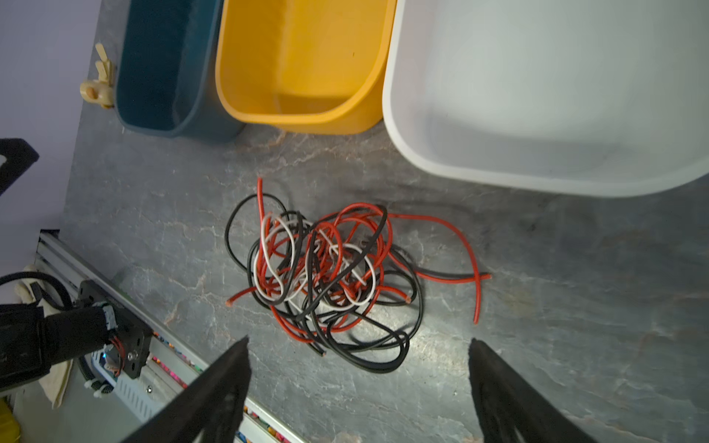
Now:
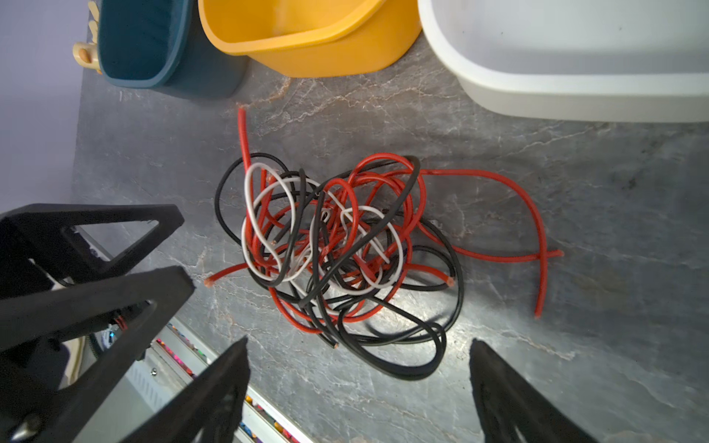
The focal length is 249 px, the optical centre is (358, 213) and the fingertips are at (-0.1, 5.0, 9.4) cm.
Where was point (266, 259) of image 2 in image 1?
[267, 282]
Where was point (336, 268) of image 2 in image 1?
[327, 290]
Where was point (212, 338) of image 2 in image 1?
[210, 353]
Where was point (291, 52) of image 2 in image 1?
[291, 123]
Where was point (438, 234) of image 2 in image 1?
[404, 261]
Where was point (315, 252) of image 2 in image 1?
[310, 277]
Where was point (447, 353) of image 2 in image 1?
[412, 355]
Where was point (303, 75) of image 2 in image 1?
[298, 131]
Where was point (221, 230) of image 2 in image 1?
[224, 256]
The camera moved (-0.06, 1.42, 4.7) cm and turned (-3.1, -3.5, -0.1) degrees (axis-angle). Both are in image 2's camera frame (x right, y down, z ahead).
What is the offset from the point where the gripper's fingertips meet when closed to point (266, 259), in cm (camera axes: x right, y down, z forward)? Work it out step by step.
Same point in image 1: (267, 282)
Lens distortion: small
Without the rotation = (267, 282) rotated by (3.1, 3.5, 0.1) degrees = (285, 266)
Disparity in x = 285 - 266 = 19 px
Pixels from centre = 285 - 358 = -73 px
Depth = (focal length × move right - pixels from centre × move ahead) / disparity = (249 × (-0.06) - (-73) × 4.7) / 19 = (-14.94 - (-343.1)) / 19 = 328.16 / 19 = 17.3 cm
Right of the camera ≈ -6.4 cm
Down from the camera ≈ 3.0 cm
From the fingertips = (right, down, depth) - fingertips = (-6.4, 3.0, 17.3) - (-0.1, 5.0, 9.4) = (-6.3, -2.0, 7.9) cm
If I closed now, would that point be between the fingertips? no
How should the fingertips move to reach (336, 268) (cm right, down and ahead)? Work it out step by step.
Same point in image 1: (327, 290)
Lens distortion: small
Without the rotation = (327, 290) rotated by (3.1, 3.5, 0.1) degrees = (343, 275)
Disparity in x = 343 - 336 = 7 px, too small to triangulate
Depth by eye ≈ 12.9 cm
Right of the camera ≈ -1.1 cm
Down from the camera ≈ 2.7 cm
From the fingertips = (right, down, depth) - fingertips = (-1.1, 2.7, 12.9) - (-0.1, 5.0, 9.4) = (-1.0, -2.3, 3.5) cm
If I closed now, would that point be between the fingertips? no
